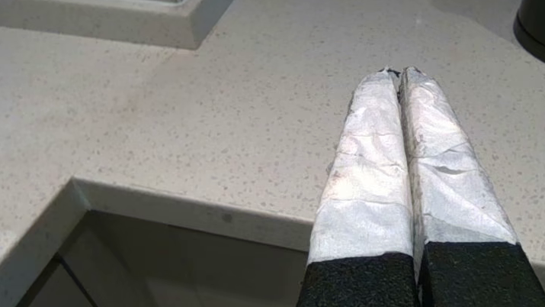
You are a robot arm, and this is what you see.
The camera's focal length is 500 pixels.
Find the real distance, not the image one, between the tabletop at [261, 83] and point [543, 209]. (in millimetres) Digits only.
263
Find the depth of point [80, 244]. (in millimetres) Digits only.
455
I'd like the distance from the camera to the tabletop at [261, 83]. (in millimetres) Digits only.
468
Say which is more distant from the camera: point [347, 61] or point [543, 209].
point [347, 61]
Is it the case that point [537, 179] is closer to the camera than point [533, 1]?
Yes.
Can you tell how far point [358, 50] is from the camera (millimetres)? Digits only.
490
